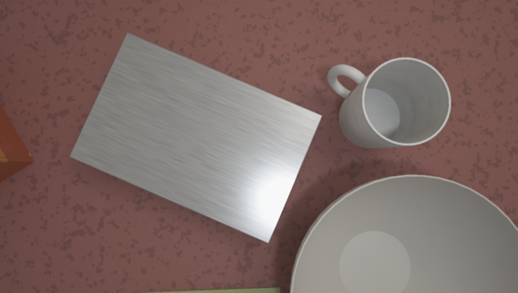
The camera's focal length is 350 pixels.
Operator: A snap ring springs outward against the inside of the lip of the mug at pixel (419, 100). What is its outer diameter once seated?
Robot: about 76 millimeters
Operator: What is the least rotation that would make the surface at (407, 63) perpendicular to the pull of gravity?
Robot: about 89 degrees
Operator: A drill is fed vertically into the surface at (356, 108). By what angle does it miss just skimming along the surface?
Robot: about 1 degree
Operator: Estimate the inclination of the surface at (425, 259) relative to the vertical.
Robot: about 51 degrees
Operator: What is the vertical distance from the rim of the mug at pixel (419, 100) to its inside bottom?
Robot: about 99 millimeters
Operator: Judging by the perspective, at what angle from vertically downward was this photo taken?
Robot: about 4 degrees
